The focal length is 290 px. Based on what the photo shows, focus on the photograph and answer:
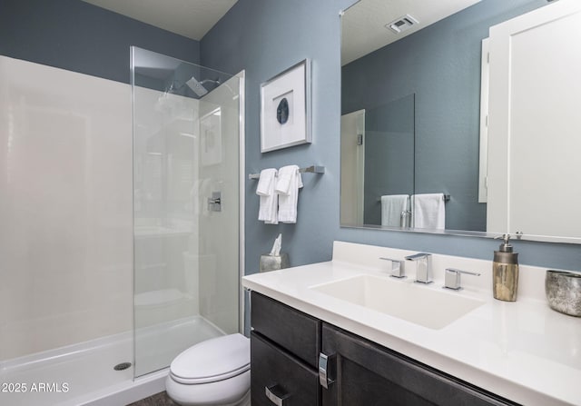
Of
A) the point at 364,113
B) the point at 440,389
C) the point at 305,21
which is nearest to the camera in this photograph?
the point at 440,389

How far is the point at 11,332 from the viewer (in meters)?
1.96

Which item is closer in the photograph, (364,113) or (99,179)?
(364,113)

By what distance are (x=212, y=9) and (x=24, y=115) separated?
5.05 feet

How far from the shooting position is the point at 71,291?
216 centimetres

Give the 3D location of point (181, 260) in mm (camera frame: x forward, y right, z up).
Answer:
(2264, -849, -444)

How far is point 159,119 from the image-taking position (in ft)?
6.51

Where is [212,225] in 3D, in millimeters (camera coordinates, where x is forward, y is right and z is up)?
(2227, -593, -173)

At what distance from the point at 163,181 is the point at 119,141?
67cm

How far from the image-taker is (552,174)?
31.7 inches

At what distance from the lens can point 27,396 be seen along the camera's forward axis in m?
1.65

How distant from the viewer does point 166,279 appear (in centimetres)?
216

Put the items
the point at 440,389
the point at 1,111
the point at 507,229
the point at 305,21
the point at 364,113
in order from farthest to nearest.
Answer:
1. the point at 1,111
2. the point at 305,21
3. the point at 364,113
4. the point at 507,229
5. the point at 440,389

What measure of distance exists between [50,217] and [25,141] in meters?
0.54

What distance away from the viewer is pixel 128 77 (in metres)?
2.40

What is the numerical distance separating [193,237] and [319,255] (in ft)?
3.88

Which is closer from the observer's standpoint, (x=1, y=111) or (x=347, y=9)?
(x=347, y=9)

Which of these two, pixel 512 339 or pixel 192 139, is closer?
pixel 512 339

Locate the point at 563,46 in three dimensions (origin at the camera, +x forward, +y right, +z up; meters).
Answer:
(0.79, 0.74, 0.42)

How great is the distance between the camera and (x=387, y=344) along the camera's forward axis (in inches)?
23.6

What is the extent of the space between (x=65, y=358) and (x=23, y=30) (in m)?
2.29

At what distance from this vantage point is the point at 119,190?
92.5 inches

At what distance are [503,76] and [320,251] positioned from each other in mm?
992
